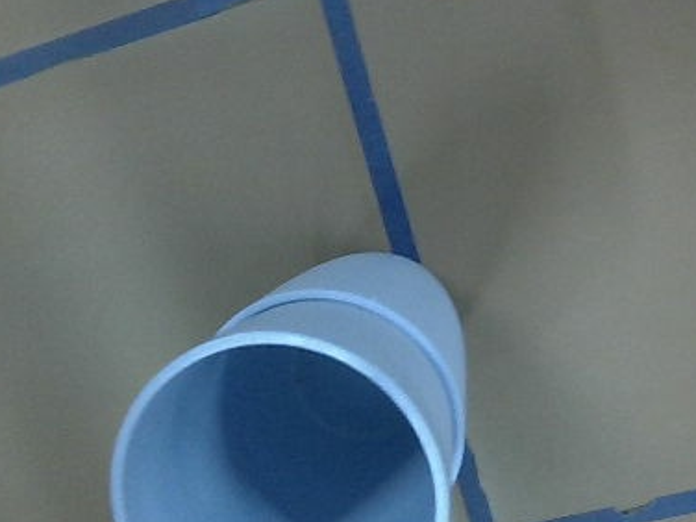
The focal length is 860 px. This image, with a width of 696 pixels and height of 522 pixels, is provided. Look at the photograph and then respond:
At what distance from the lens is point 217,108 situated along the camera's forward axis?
1.076ft

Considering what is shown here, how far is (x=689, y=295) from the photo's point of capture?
1.018 feet

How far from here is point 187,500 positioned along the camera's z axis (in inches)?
9.23

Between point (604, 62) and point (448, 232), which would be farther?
point (448, 232)

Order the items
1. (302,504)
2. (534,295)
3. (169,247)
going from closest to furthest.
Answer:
1. (302,504)
2. (534,295)
3. (169,247)

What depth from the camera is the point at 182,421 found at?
0.776 ft

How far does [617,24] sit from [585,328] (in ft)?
0.36

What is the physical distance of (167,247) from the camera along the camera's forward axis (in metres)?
0.34

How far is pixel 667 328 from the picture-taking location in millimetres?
315

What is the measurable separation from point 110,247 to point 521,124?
167 millimetres

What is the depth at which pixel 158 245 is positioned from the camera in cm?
34.6

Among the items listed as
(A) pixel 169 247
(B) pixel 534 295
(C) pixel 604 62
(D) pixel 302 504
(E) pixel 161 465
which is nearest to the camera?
(E) pixel 161 465

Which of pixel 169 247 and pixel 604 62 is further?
pixel 169 247

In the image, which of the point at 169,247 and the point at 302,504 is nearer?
the point at 302,504

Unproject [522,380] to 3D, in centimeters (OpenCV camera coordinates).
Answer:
(6.8, 4.7, 33.0)

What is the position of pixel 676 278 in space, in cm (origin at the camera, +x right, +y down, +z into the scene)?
(12.2, 0.6, 31.0)

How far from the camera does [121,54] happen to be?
1.083ft

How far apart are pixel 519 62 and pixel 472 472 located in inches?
6.36

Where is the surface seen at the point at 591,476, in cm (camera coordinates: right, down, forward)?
(9.7, 8.6, 33.4)

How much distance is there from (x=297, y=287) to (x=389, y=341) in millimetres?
41

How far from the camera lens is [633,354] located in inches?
12.57

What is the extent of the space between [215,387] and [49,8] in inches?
6.53

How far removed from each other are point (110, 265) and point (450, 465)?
18.5 centimetres
